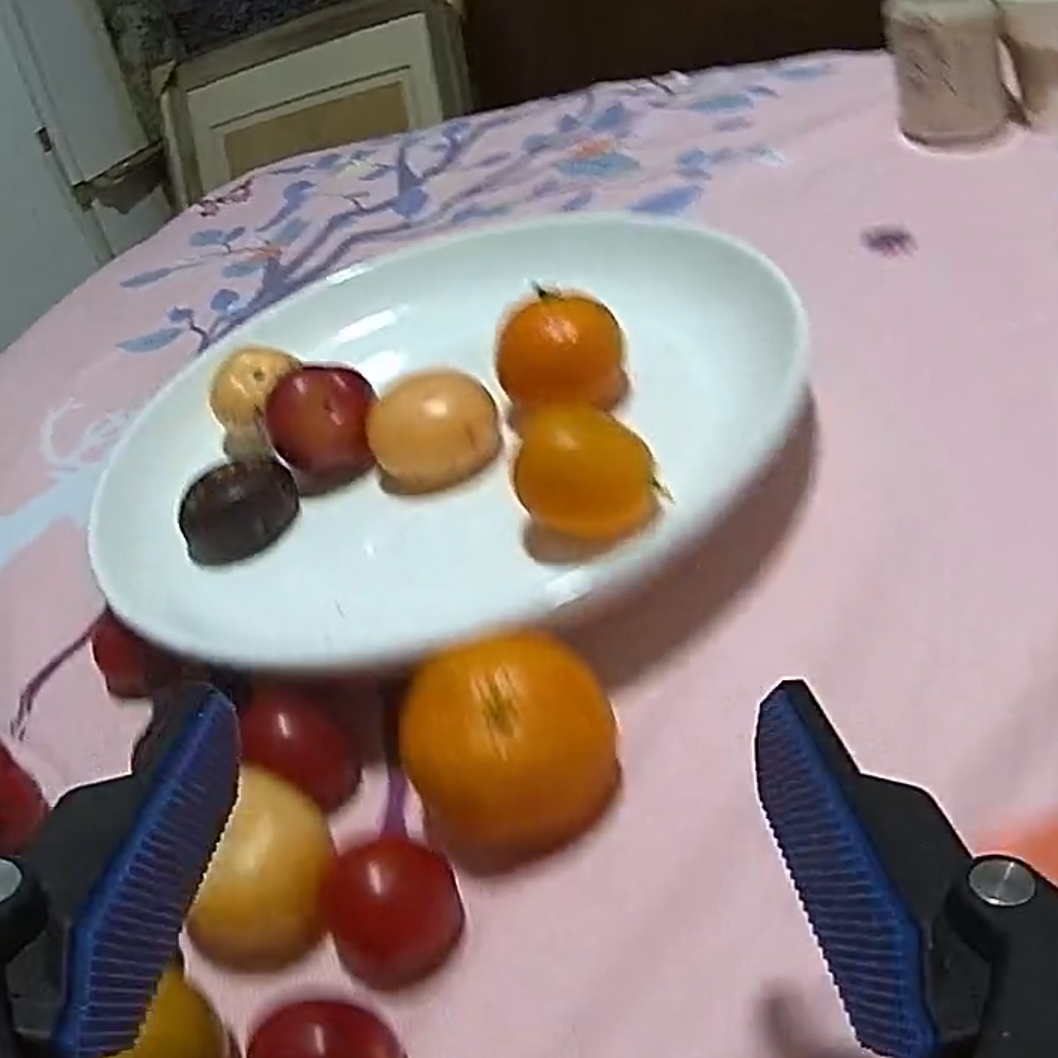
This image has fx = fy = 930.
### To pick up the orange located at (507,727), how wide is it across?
Around 1.8 inches across.

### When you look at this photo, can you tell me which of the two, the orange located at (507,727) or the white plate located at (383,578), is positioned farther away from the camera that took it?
That's the white plate.

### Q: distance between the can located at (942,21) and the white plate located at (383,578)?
Best guess: 15.8 inches.

